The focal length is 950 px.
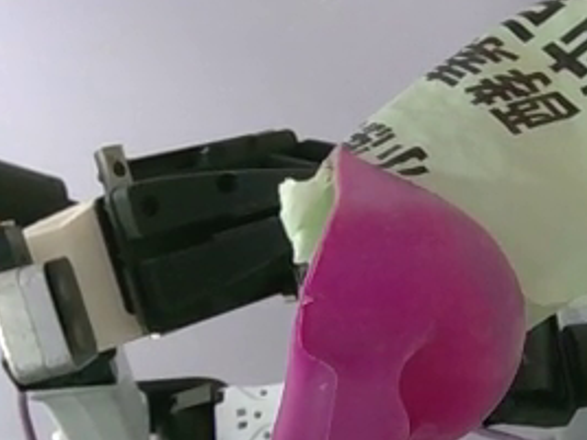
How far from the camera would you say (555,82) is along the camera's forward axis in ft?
0.840

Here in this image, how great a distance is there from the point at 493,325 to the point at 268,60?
0.734m

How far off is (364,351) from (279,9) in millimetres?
755

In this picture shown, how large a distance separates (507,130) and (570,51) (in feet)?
0.107

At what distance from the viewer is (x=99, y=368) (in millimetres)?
528

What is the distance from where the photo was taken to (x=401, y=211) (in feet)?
0.655

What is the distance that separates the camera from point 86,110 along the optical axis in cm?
91.6

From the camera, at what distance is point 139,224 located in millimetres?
383

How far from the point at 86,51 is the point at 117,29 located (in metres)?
0.035

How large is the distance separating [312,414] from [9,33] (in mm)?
818

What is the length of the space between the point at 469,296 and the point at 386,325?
0.024m

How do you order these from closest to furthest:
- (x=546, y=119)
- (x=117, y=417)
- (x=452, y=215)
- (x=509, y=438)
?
(x=452, y=215), (x=546, y=119), (x=117, y=417), (x=509, y=438)

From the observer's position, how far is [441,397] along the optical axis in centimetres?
17.6

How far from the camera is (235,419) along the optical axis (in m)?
0.721

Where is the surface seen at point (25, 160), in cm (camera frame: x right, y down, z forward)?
(-25.1, -5.3, 92.9)

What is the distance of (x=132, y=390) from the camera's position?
617 millimetres

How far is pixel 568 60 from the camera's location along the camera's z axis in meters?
0.260

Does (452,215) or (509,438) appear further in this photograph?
(509,438)

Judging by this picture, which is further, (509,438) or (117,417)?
(509,438)

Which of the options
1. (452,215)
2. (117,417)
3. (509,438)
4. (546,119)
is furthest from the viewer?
(509,438)

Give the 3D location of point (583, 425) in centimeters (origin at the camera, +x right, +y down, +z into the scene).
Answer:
(27.4, 19.3, 86.3)

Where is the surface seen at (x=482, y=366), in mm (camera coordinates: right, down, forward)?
(38, 29, 186)
